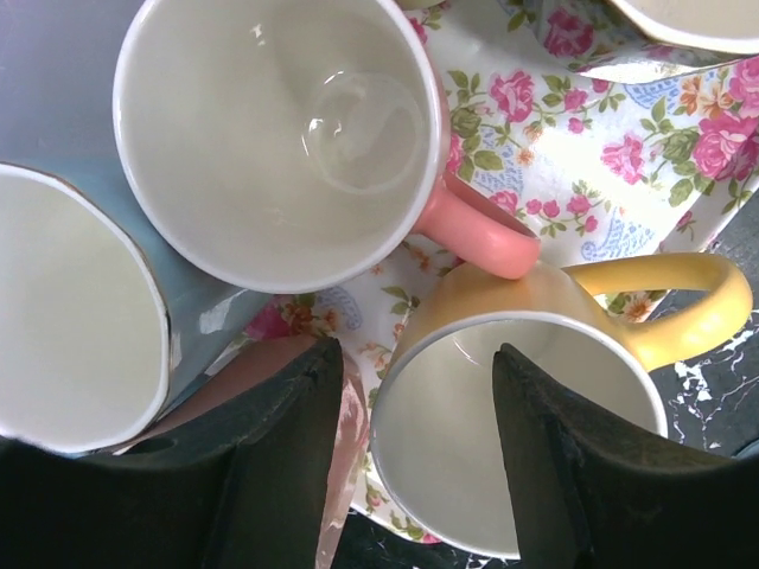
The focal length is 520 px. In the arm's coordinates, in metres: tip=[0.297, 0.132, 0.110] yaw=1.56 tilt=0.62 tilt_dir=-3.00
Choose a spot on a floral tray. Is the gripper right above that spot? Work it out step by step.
Floral tray: pixel (626, 166)
Going straight down, the gripper lands at: (440, 277)
Error right in the picture ≈ 0.078 m
Error up in the picture ≈ 0.050 m
Picture right, in the arm's axes = (cos(yaw), sin(yaw)) = (cos(1.56), sin(1.56)) = (0.011, 1.000)
Picture up, in the arm's axes = (-sin(yaw), cos(yaw)) = (-1.000, 0.011)
Move = error right × picture right + error up × picture up = 0.078 × (0.011, 1.000) + 0.050 × (-1.000, 0.011) = (-0.049, 0.079) m
Goal = tip + move = (0.297, 0.132) + (-0.049, 0.079) = (0.248, 0.211) m
Length of the move = √((-0.049)² + 0.079²) = 0.093 m
Lined up (within 0.02 m)? 0.093 ≥ 0.02, so no
